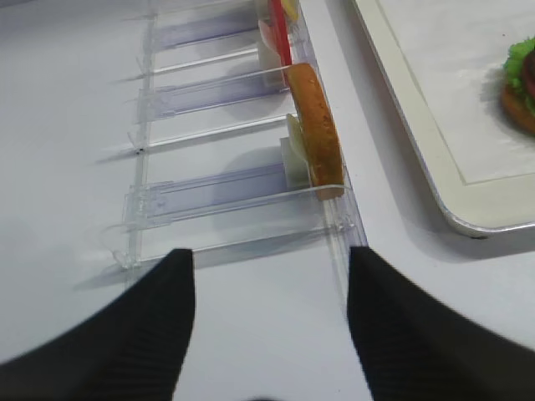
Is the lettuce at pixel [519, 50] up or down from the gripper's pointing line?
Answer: up
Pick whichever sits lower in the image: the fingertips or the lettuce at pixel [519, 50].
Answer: the fingertips
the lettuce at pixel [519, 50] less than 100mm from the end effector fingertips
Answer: no
